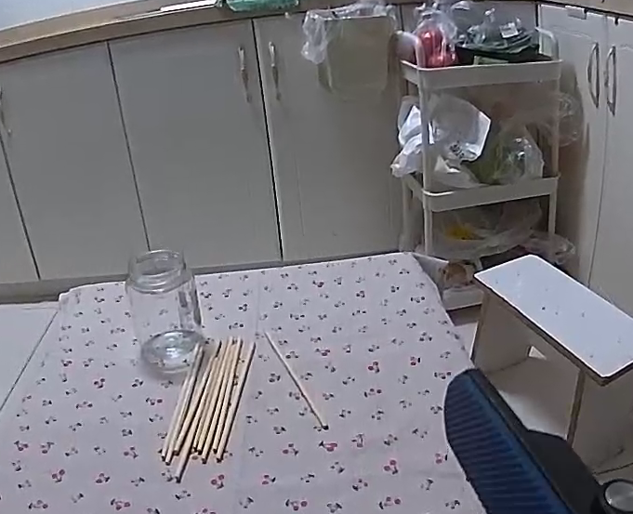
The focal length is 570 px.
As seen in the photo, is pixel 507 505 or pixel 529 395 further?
pixel 529 395

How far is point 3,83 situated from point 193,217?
0.655 meters

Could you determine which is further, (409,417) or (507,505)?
(409,417)

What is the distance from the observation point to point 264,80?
4.532 ft

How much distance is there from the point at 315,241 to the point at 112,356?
3.216 ft

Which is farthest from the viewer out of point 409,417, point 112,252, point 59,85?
point 112,252

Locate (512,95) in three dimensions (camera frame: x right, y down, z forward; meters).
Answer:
(0.465, -0.361, 1.238)

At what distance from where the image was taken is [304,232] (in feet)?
5.244

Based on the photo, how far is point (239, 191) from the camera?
1.529 metres

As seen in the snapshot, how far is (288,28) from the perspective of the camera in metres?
1.324

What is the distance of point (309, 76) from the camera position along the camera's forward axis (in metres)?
1.379

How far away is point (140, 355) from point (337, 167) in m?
0.935

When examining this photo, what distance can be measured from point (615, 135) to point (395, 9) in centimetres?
59.8

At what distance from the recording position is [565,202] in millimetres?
1378

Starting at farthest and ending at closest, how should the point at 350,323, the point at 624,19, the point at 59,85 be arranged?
1. the point at 59,85
2. the point at 624,19
3. the point at 350,323

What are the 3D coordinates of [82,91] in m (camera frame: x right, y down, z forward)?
(-0.604, -0.434, 1.364)

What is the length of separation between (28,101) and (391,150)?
0.984 metres

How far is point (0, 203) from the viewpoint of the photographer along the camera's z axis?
58.77 inches

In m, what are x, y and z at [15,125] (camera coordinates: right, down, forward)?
(-0.818, -0.359, 1.386)

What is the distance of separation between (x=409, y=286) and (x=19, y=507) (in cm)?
55.3

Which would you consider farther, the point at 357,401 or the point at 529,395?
the point at 529,395

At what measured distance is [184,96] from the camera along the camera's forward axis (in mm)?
1394

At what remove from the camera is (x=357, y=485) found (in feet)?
1.601
